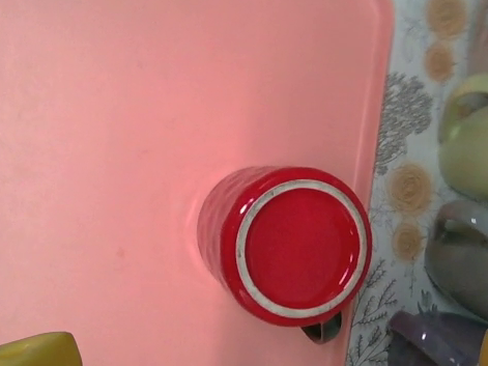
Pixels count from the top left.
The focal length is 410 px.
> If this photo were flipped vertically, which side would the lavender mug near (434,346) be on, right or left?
right
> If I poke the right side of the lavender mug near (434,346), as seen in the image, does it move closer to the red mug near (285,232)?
yes
